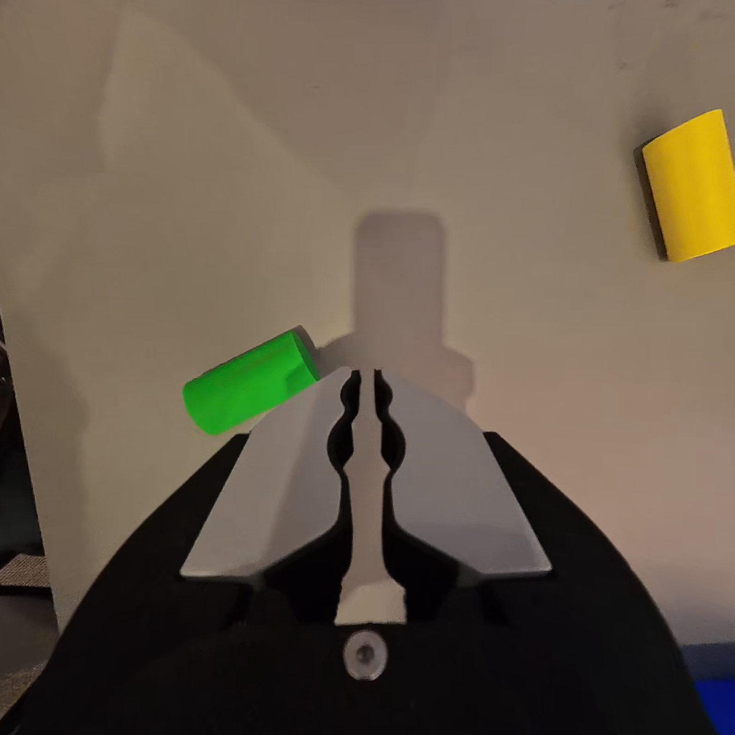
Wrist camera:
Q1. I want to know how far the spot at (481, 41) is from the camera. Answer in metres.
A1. Depth: 0.201 m.

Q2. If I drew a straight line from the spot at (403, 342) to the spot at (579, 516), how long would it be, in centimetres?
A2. I'd say 14.6 cm.

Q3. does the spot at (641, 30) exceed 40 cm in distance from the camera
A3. No

